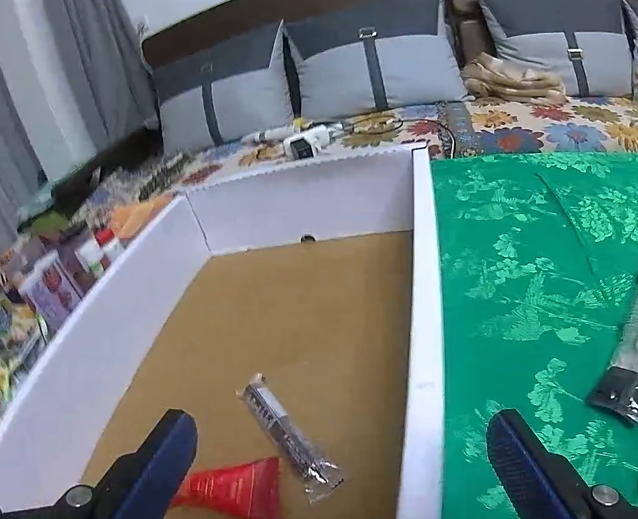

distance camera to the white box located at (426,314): 19.0 centimetres
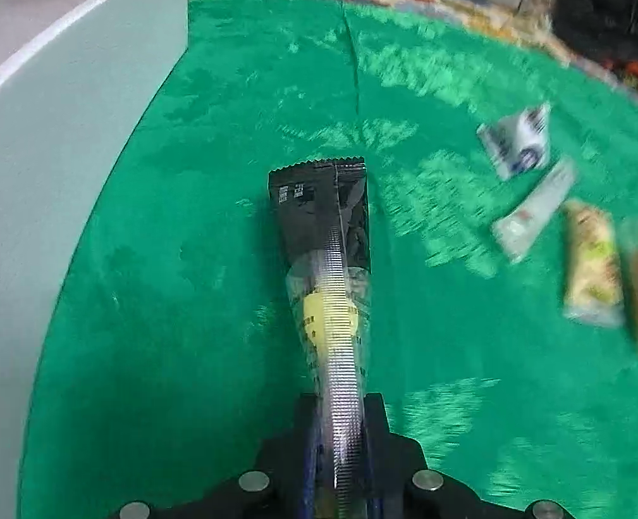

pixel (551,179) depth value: 23.1 centimetres
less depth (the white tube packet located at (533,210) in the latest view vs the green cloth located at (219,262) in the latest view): The green cloth
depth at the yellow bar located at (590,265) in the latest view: 18.9 centimetres
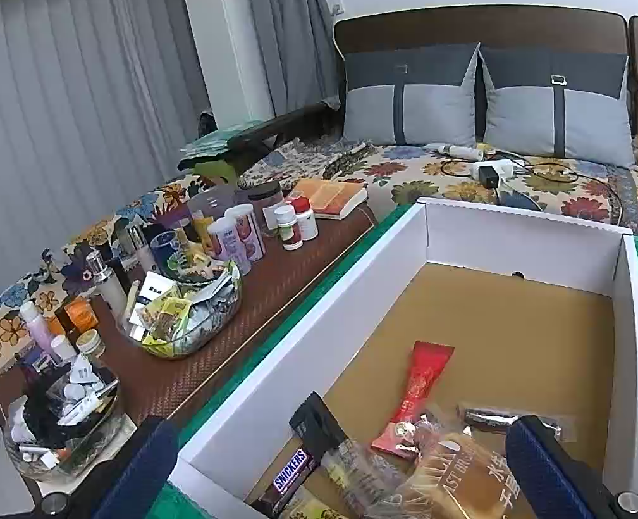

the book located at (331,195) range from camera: 100.5 centimetres
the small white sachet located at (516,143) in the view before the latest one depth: 24.4 centimetres
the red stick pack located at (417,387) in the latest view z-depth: 34.3 centimetres
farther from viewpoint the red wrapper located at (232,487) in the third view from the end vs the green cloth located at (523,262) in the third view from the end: The green cloth
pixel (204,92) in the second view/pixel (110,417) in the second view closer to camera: Pixel (110,417) in the second view
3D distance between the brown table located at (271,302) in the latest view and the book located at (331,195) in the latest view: 39.8 centimetres
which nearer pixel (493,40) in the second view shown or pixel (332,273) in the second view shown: Pixel (332,273) in the second view shown
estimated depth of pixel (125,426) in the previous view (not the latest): 12.5 centimetres
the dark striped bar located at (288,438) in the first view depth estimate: 25.8 centimetres
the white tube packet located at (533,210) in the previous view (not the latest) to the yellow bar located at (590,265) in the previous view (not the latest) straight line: 4.8 centimetres
